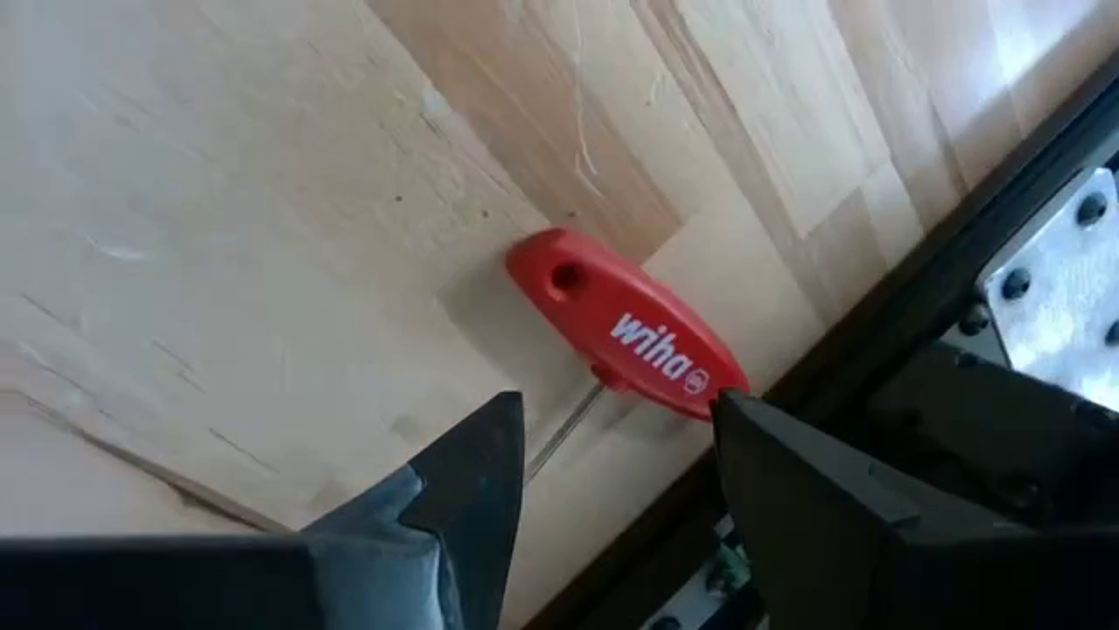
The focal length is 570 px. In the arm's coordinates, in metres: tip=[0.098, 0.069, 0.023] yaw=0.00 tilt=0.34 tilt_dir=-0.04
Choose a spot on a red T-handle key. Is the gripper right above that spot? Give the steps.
Red T-handle key: pixel (628, 333)
Where the gripper would land: (579, 360)
Gap right in the image ~ 0.010 m
Gap up in the image ~ 0.007 m
Image right, in the arm's axes = (cos(yaw), sin(yaw)) = (cos(0.00), sin(0.00)) = (1.000, 0.000)
Image up, in the arm's axes = (-sin(yaw), cos(yaw)) = (0.000, 1.000)
Move = gap right * image right + gap up * image up = 0.010 * (1.000, 0.000) + 0.007 * (0.000, 1.000) = (0.010, 0.007) m
Goal = tip + move = (0.098, 0.069) + (0.010, 0.007) = (0.108, 0.076) m
Distance to move = sqrt(0.010**2 + 0.007**2) = 0.012 m
Lined up (within 0.02 m)? 0.012 < 0.02, so yes
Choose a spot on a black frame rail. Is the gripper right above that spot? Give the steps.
Black frame rail: pixel (906, 289)
Where the gripper would land: (579, 360)
Gap right in the image ~ 0.103 m
Gap up in the image ~ 0.005 m
Image right, in the arm's axes = (cos(yaw), sin(yaw)) = (cos(0.00), sin(0.00)) = (1.000, 0.000)
Image up, in the arm's axes = (-sin(yaw), cos(yaw)) = (0.000, 1.000)
Move = gap right * image right + gap up * image up = 0.103 * (1.000, 0.000) + 0.005 * (0.000, 1.000) = (0.103, 0.005) m
Goal = tip + move = (0.098, 0.069) + (0.103, 0.005) = (0.201, 0.074) m
Distance to move = sqrt(0.103**2 + 0.005**2) = 0.103 m
Lined up (within 0.02 m)? 0.103 >= 0.02, so no
